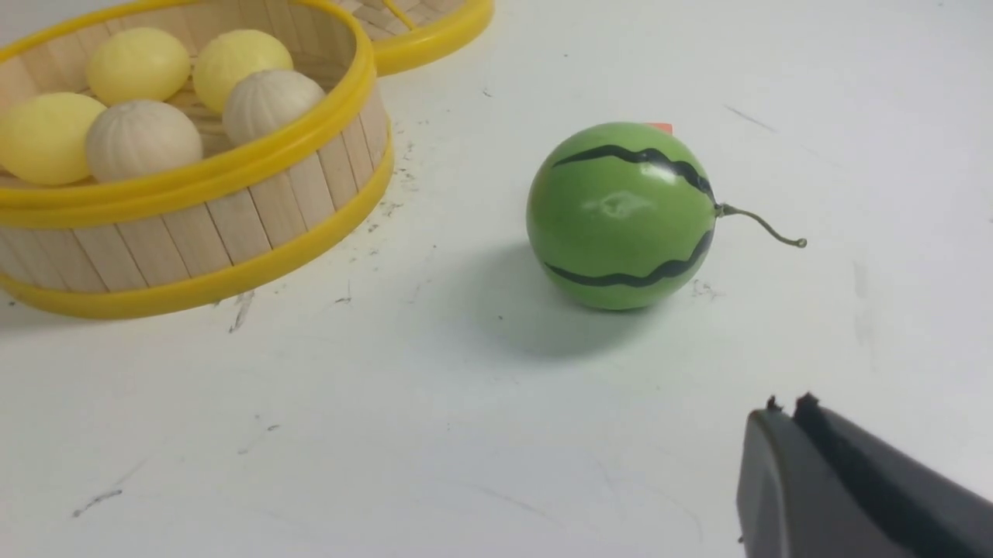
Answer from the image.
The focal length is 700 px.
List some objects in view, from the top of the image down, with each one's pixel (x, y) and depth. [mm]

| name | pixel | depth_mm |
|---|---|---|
| green toy watermelon | [621, 215] | 254 |
| round bamboo steamer basket | [233, 222] | 309 |

